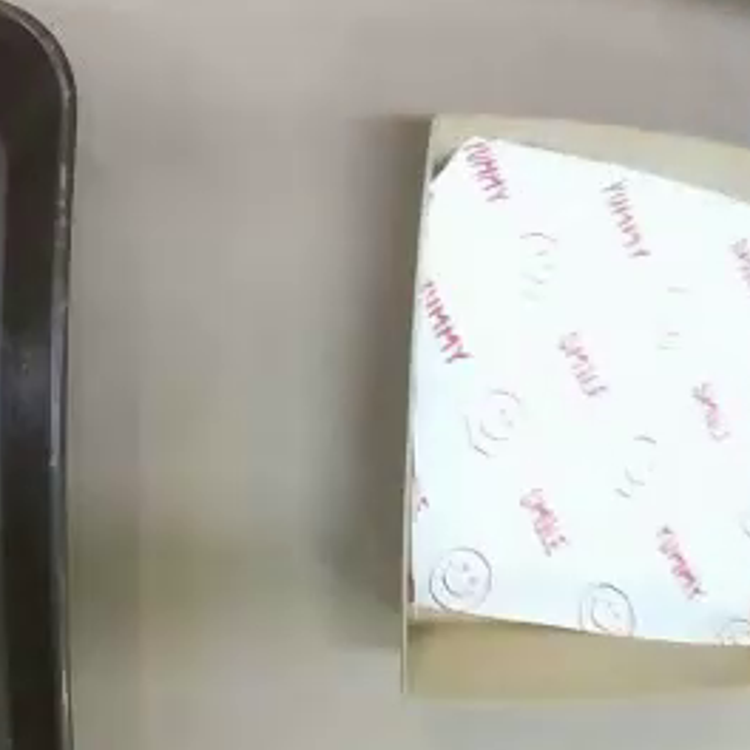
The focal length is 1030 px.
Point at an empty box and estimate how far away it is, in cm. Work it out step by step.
Pixel: (629, 441)
Edge pixels: (617, 695), (646, 133)
Span in the image = √((646 − 617)² + (695 − 133)²) = 563 px
Real span ≈ 15.0 cm
Distance from the camera = focal length × real span / span in the image = 1030 × 15.0 / 563 = 27.4 cm
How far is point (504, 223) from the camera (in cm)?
26.1
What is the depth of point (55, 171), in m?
0.216
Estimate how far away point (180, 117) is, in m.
0.244
